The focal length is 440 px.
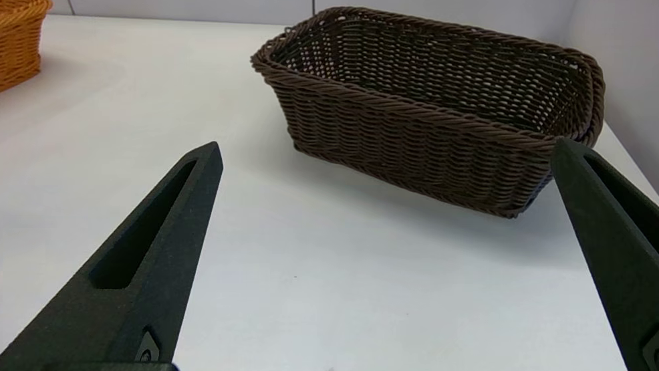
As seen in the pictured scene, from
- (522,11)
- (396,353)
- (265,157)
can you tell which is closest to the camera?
(396,353)

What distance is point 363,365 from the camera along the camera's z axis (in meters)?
0.294

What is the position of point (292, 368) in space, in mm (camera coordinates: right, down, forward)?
(-25, 124, 288)

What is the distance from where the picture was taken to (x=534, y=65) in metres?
0.473

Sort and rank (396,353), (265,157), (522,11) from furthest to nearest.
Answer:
(522,11) → (265,157) → (396,353)

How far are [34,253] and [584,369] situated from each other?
0.443 m

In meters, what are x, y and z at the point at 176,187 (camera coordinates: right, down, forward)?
(-0.038, 0.001, 0.104)

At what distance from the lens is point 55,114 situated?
50.5cm

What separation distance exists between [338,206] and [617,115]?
41.9cm

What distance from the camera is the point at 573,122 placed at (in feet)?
1.343

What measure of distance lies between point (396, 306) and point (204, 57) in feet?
1.587

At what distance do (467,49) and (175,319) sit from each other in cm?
48.5

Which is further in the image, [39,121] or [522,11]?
[522,11]

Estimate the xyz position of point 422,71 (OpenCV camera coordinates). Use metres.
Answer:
(0.113, -0.139, 0.527)

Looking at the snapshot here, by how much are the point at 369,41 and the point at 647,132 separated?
35.1 cm

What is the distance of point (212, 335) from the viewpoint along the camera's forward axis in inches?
11.92

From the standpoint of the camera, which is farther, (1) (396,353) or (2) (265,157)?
(2) (265,157)

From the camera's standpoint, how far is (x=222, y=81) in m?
0.580

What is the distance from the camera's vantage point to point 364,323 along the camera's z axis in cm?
31.9

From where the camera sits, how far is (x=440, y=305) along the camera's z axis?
33.5cm

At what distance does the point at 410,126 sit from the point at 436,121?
3.0 centimetres

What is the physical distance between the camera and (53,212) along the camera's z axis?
0.384 m
